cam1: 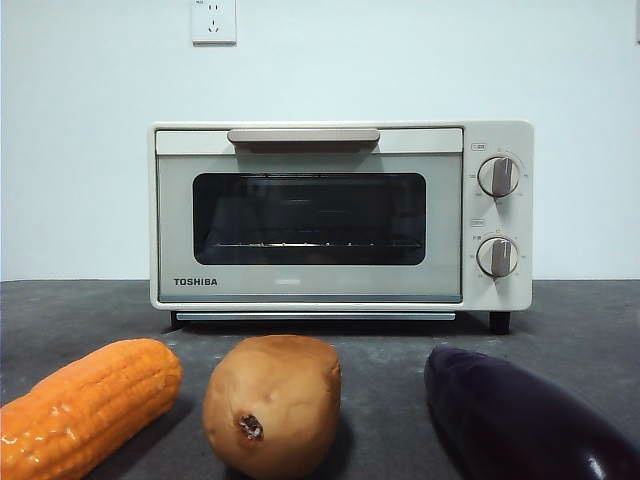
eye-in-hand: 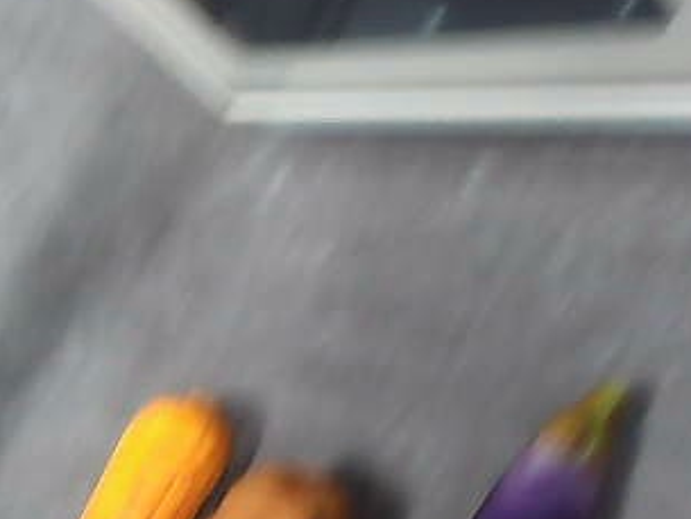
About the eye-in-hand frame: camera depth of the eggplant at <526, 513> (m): 0.337
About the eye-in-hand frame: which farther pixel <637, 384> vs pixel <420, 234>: pixel <420, 234>
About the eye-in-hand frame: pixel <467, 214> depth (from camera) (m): 0.460
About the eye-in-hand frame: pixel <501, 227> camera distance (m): 0.446
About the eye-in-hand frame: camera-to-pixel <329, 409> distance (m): 0.446
